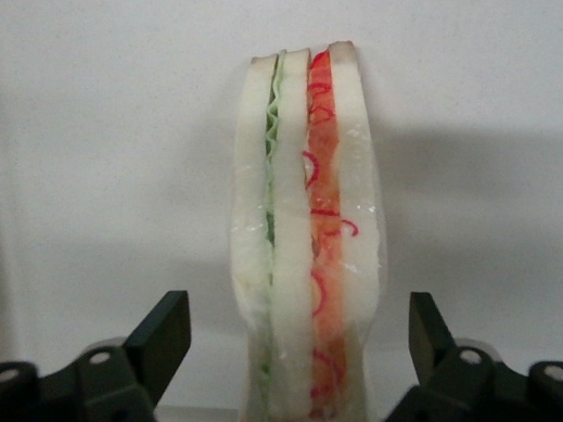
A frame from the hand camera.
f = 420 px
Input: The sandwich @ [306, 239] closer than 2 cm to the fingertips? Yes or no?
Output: no
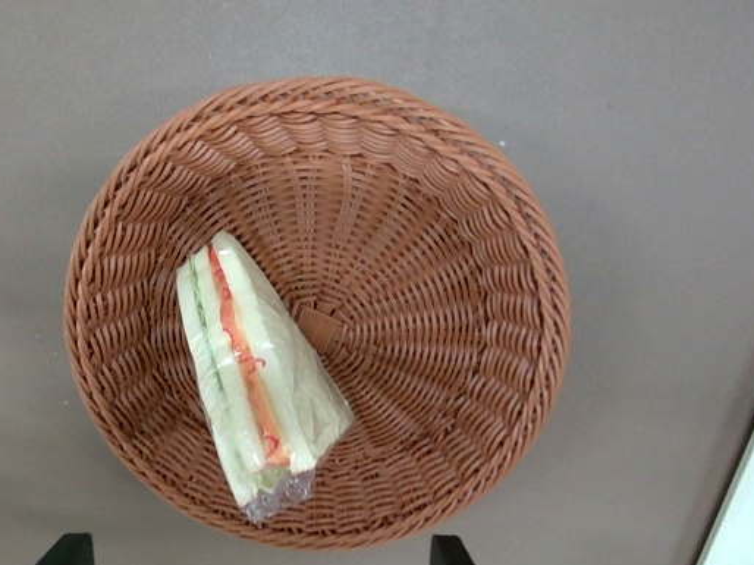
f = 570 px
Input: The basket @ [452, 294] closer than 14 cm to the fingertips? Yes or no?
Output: no
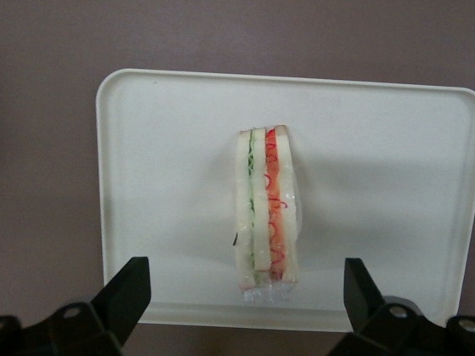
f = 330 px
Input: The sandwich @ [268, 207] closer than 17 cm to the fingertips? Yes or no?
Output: yes
